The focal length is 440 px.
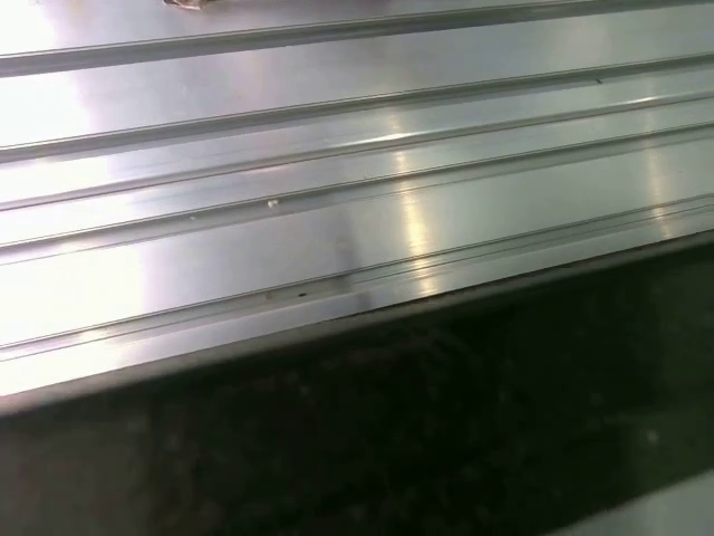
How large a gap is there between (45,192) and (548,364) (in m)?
0.22

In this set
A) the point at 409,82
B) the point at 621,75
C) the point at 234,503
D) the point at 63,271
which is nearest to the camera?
the point at 234,503

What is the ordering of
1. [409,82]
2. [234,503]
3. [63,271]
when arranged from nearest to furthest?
[234,503], [63,271], [409,82]

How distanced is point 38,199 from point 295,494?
0.524 feet

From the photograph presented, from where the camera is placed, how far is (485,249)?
0.23 metres

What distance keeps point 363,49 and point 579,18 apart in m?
0.13

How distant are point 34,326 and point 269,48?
16.1cm

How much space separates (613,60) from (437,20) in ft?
0.34

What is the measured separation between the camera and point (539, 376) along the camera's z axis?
0.548ft

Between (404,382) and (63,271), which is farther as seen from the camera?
(63,271)

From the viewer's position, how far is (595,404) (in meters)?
0.17

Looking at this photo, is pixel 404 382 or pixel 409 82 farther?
pixel 409 82

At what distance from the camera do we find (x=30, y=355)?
0.607 ft

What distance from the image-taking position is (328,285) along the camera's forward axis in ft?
0.70

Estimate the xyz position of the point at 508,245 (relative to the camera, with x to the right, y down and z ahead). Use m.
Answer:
(0.080, -0.015, 0.233)

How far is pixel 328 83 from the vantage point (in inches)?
8.29

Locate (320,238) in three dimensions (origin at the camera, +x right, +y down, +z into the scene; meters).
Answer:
(-0.018, -0.017, 0.212)

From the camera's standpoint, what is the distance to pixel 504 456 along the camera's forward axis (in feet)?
0.53

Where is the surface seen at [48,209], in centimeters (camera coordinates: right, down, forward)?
(-13.2, -2.7, 18.6)

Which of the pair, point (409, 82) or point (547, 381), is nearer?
point (547, 381)

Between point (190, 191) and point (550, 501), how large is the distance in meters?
0.20

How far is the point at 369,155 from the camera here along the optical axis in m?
0.22

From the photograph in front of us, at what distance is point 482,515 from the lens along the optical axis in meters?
0.16
